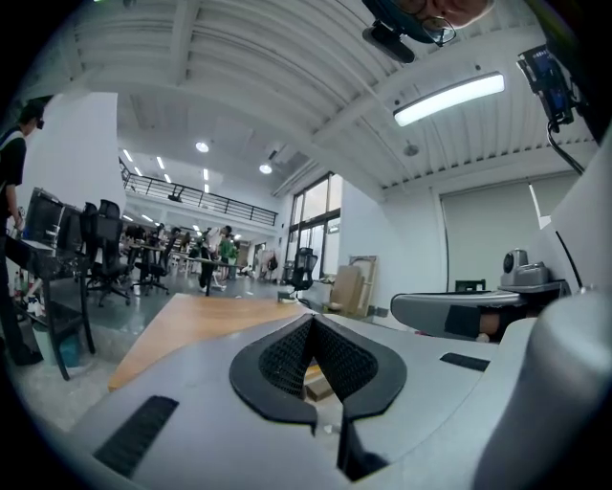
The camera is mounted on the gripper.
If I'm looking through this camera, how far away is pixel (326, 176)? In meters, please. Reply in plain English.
The camera is separated from pixel (326, 176) by 5.397 m.

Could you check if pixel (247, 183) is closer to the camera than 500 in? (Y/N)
Y

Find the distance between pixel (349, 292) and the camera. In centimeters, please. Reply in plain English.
In this image, the depth of pixel (349, 292) is roughly 289.9 cm.

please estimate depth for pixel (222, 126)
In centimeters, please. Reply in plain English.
Pixel (222, 126) sits 368.6 cm from the camera.

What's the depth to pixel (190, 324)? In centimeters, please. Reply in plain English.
Pixel (190, 324) appears at a camera distance of 50.7 cm.

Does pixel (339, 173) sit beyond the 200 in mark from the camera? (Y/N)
N

